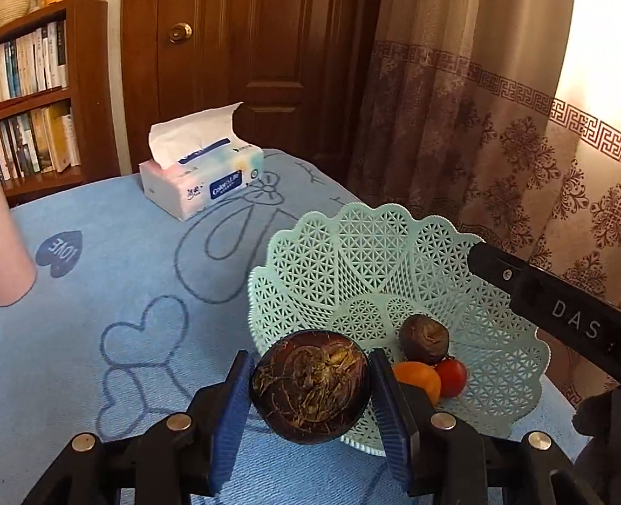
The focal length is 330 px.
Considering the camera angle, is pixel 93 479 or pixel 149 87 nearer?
pixel 93 479

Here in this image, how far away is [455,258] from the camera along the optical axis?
0.277 m

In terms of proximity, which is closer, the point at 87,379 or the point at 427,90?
the point at 87,379

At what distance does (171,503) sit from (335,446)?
0.506 ft

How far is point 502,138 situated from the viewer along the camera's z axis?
0.670 meters

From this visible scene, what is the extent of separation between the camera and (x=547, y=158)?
515 millimetres

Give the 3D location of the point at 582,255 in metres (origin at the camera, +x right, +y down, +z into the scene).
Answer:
(0.513, -0.004, 0.470)

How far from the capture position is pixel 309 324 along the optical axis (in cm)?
24.3

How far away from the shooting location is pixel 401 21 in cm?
67.3

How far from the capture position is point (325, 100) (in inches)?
41.63

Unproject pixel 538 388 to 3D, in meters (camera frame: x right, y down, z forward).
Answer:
(0.145, 0.083, 0.160)

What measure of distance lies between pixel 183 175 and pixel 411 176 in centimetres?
63.3

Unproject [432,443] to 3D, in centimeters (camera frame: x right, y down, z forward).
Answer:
(3.1, 4.7, 6.9)

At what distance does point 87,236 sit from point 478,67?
87.2 cm

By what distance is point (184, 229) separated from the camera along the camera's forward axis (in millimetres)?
324

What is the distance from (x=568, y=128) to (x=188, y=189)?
2.137 feet

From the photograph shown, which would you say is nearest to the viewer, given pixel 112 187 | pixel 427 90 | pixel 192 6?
pixel 112 187

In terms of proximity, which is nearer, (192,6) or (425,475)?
(425,475)

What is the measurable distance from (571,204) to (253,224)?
51.5cm

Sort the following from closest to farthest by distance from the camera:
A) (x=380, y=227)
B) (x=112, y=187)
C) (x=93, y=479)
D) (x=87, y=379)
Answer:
1. (x=93, y=479)
2. (x=87, y=379)
3. (x=380, y=227)
4. (x=112, y=187)

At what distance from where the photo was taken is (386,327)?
0.253 meters

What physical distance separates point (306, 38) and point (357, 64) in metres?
0.192

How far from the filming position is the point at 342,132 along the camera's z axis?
1.137 m
